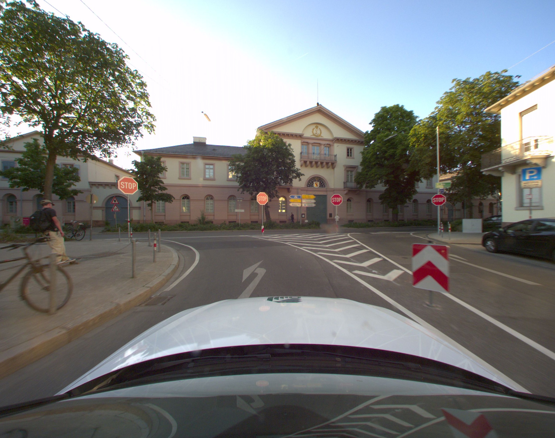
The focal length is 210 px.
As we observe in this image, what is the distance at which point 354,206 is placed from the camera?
108ft

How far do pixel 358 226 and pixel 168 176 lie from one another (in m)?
25.4

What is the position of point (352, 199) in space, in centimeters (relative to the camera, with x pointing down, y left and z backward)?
(-291, -1130, -3291)

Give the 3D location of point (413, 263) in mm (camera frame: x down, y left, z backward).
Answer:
(787, -2313, -3647)

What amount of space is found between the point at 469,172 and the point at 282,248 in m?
19.9

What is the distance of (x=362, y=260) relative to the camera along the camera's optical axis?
271 inches

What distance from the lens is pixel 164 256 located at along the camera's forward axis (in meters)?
7.21

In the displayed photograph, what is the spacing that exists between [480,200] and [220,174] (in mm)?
47728

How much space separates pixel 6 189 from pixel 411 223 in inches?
1948

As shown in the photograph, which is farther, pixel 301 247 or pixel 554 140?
pixel 554 140

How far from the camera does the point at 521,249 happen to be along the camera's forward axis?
7.56 metres

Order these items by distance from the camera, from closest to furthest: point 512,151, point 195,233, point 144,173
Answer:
1. point 512,151
2. point 195,233
3. point 144,173

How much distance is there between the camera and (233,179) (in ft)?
94.5

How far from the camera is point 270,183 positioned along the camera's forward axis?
23.7 metres

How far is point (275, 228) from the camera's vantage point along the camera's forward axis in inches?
938

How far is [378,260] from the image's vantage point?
691cm

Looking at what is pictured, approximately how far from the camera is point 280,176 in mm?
24839

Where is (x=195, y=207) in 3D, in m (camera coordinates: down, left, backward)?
(-1.30, 11.47, -27.75)

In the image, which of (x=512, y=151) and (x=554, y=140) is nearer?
(x=554, y=140)

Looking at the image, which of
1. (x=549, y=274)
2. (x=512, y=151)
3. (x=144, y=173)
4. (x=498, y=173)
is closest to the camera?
(x=549, y=274)

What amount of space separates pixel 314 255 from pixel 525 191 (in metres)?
13.9

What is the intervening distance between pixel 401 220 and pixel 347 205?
329 inches

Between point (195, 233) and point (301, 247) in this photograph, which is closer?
point (301, 247)
